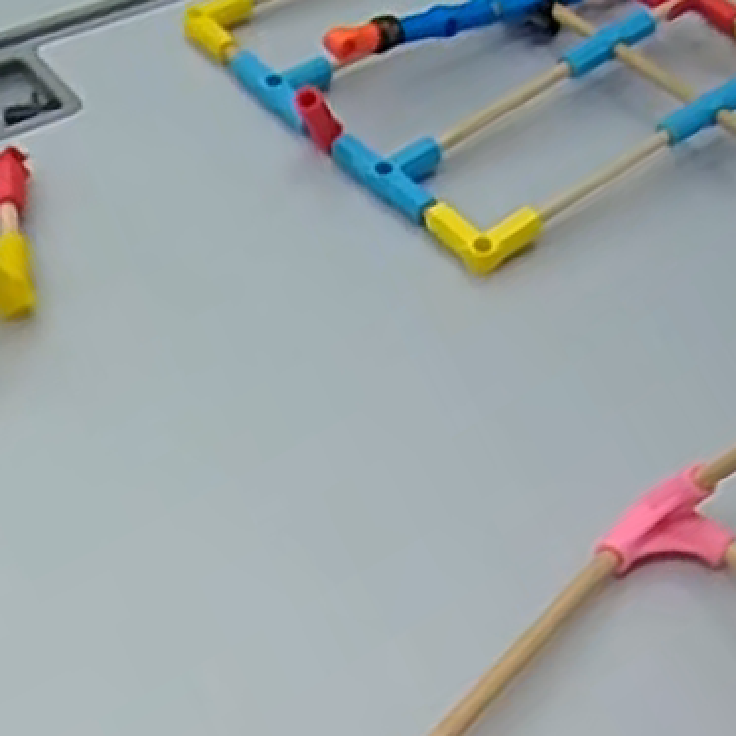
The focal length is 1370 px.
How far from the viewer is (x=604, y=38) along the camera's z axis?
462 mm

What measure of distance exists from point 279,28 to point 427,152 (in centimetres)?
11.7

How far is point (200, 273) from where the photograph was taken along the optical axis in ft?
1.294

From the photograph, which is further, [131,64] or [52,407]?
[131,64]

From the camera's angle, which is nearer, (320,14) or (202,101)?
(202,101)

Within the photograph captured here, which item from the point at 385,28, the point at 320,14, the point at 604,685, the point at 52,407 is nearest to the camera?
the point at 604,685

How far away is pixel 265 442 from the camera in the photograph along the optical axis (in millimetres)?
361

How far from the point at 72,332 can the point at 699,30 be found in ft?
0.848

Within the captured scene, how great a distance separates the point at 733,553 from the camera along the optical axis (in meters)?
0.325

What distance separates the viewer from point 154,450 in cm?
36.0

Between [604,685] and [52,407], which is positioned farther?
[52,407]

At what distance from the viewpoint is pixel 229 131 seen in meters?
0.443

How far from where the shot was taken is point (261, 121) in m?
0.445

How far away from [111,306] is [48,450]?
0.158 ft

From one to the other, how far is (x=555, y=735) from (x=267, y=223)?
183 millimetres

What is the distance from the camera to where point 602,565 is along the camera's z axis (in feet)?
1.060

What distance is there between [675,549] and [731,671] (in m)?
0.032

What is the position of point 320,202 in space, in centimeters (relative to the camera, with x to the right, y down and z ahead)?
(-1.4, -5.1, 42.0)

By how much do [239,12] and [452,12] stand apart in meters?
0.076

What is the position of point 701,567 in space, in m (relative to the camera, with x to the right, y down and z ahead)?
(0.081, 0.048, 0.328)

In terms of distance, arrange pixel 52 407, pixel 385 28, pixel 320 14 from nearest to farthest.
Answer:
pixel 52 407, pixel 385 28, pixel 320 14

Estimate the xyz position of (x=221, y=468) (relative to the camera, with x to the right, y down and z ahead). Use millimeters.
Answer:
(-38, 26, 360)

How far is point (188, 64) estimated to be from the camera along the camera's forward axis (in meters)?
0.462
